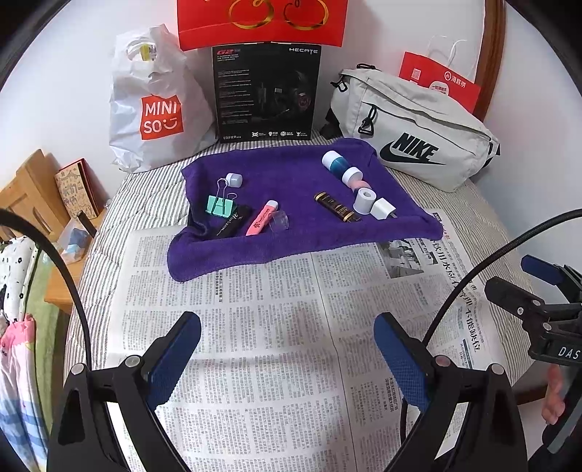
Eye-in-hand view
nearest to cam (the purple towel seen at (291,173)|the pink highlighter seen at (261,217))	The pink highlighter
the brown tube seen at (336,207) → the pink highlighter seen at (261,217) length	4 in
the brown tube seen at (336,207) depth estimate	13 in
nearest to cam (pixel (315,164)|pixel (280,287))	Pixel (280,287)
nearer of pixel (314,183) and pixel (225,225)	Pixel (225,225)
pixel (372,199) camera distance	12 in
measured depth of pixel (240,183)	14 in
